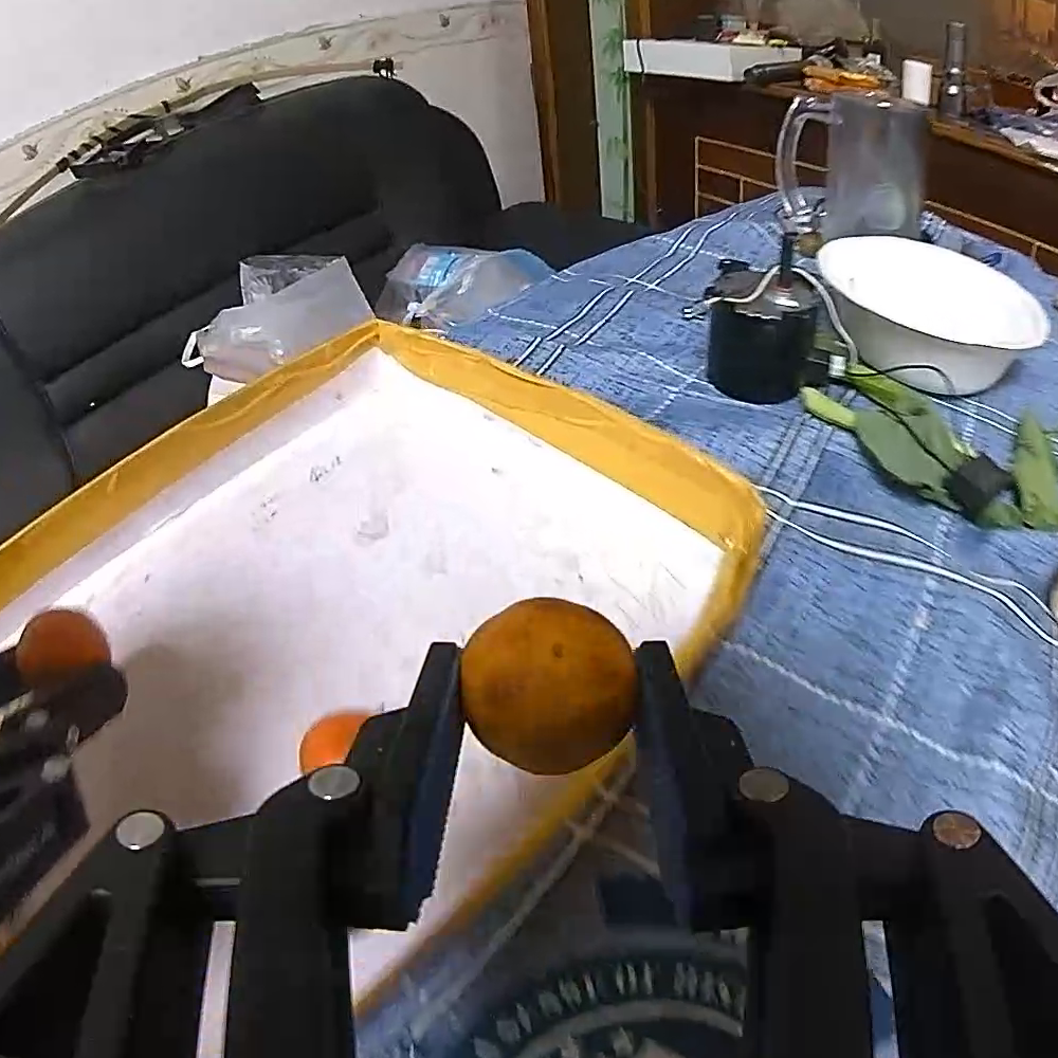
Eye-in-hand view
**Before the grasp: does the brownish-orange round fruit at <542, 672> fit within a 1 cm grip aperture?
A) No B) Yes**
A

**Which is the far one, the small orange at <60, 643> or the brownish-orange round fruit at <542, 672>?
A) the small orange B) the brownish-orange round fruit**
A

**What depth does the camera see the blue checked cloth at?
A) 27.2 cm B) 19.3 cm C) 13.7 cm D) 38.4 cm**
B

